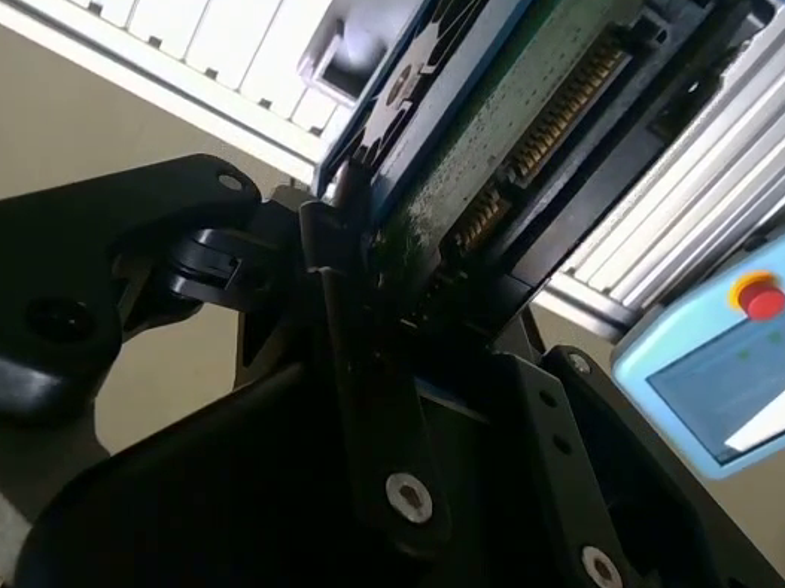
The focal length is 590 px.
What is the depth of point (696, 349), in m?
0.478
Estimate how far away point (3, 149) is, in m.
1.300
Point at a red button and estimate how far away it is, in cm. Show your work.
Pixel: (761, 298)
Edge pixels: (744, 309), (781, 290)
Size in pixels = √((781 - 744)² + (309 - 290)²) = 42 px
Actual size ≈ 2.9 cm
Distance from the camera = focal length × actual size / size in pixels = 590 × 2.9 / 42 = 40.7 cm
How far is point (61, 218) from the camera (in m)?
0.083
